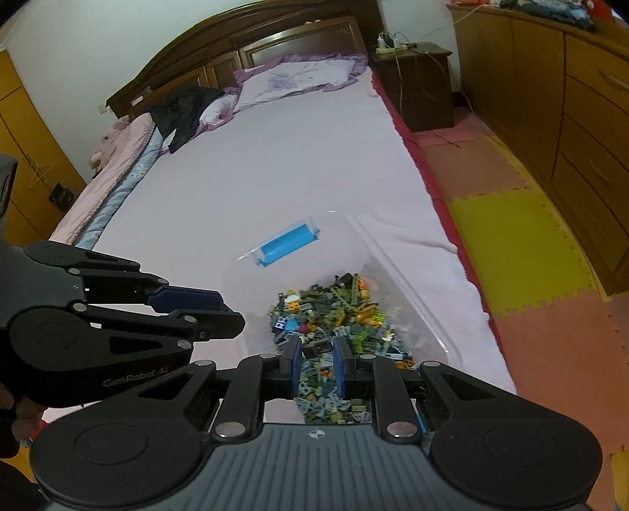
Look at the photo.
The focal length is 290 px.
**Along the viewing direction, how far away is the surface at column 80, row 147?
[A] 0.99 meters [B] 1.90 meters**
B

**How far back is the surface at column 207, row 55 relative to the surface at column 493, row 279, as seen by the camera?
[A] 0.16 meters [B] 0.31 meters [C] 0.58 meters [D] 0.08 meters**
C

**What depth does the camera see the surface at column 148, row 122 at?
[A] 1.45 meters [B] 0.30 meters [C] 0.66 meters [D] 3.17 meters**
A

